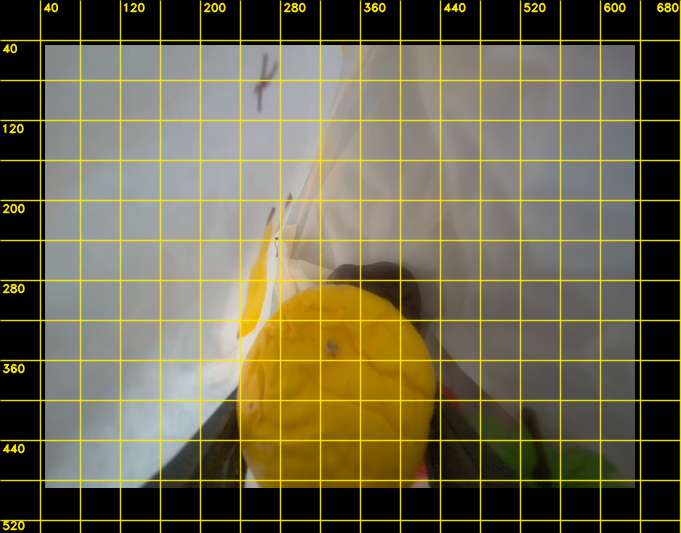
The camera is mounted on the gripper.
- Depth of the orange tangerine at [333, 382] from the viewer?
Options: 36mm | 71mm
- 71mm
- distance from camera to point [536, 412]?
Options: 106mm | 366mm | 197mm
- 106mm
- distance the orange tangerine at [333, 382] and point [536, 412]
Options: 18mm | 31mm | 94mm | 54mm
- 94mm
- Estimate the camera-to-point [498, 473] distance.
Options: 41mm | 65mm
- 65mm
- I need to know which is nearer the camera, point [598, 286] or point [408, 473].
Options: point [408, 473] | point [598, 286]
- point [408, 473]
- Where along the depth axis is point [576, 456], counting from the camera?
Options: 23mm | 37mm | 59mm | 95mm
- 95mm
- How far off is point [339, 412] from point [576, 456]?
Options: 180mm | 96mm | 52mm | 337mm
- 96mm
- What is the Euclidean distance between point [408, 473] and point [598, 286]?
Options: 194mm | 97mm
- 97mm
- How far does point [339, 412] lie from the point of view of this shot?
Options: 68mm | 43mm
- 68mm
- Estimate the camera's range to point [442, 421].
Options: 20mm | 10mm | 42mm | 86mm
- 86mm
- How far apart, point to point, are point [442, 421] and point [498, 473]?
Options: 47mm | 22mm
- 22mm
